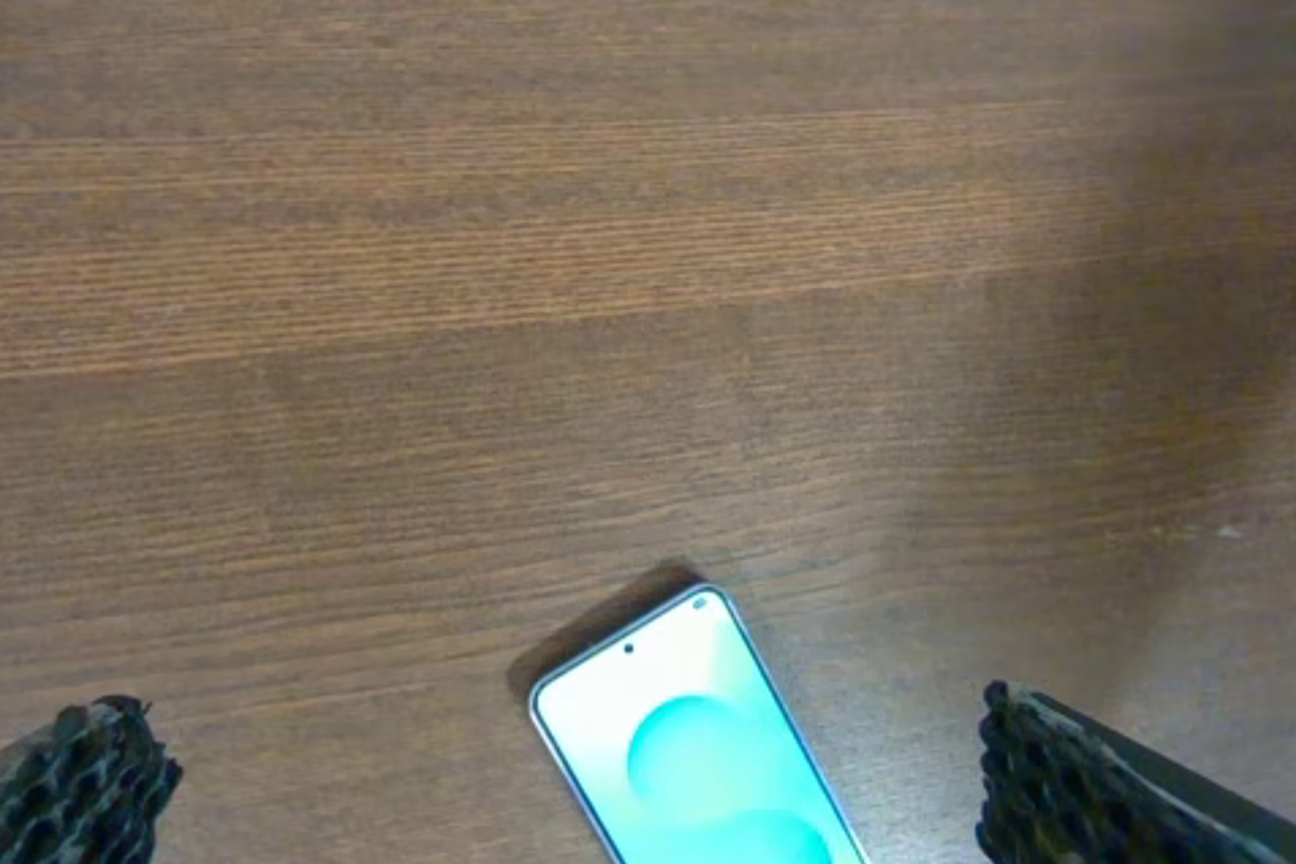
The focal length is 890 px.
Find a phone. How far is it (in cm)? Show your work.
Position in the image: (661, 715)
Edge pixels: (610, 847), (805, 744)
Size in pixels = √((805 − 610)² + (847 − 744)²) = 221 px
True size ≈ 6.9 cm
Depth = focal length × true size / size in pixels = 890 × 6.9 / 221 = 27.8 cm
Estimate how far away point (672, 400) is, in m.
0.28
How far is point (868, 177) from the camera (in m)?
0.29
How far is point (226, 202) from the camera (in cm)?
25.2
